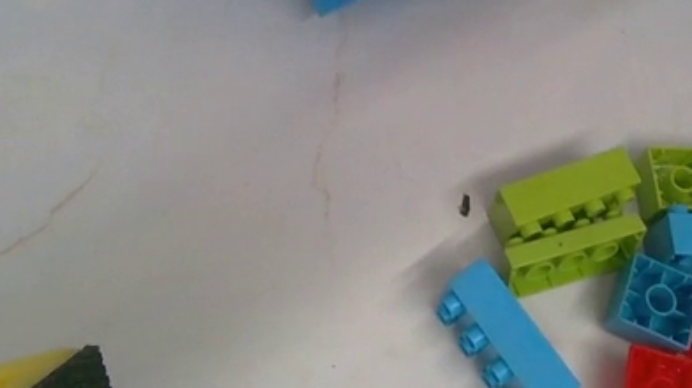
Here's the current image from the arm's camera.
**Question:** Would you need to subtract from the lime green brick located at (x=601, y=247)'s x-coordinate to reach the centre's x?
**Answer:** yes

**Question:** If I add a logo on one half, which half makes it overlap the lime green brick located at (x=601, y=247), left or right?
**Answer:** right

